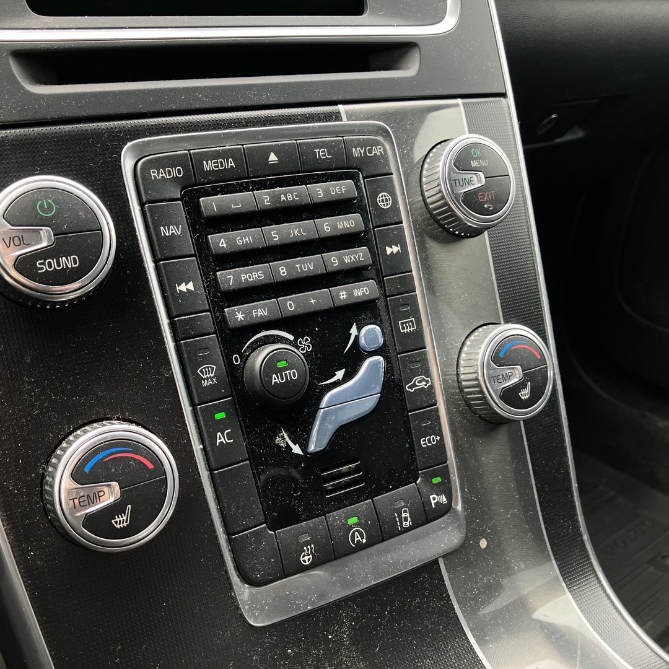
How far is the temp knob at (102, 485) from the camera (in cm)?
23.3
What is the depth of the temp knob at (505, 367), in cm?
30.4
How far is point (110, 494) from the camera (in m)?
0.227
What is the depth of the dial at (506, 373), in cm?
30.4
